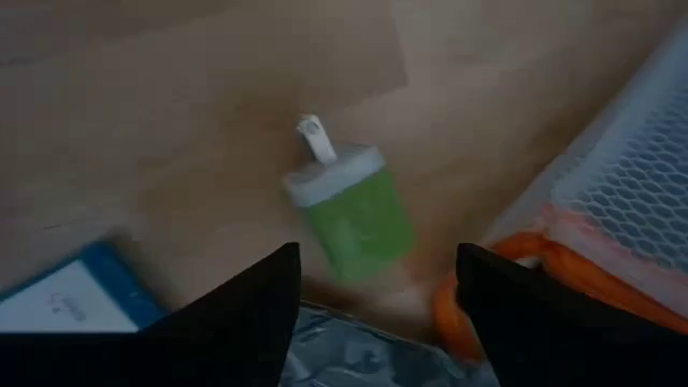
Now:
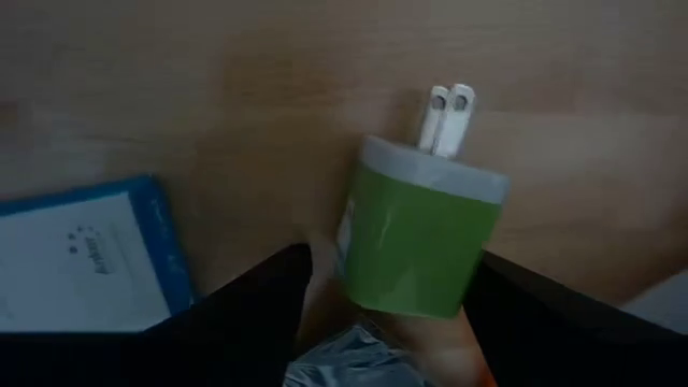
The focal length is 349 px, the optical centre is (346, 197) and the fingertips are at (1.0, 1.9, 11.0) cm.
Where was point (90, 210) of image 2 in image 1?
[56, 281]
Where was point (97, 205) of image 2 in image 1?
[59, 277]
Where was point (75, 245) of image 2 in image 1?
[57, 306]
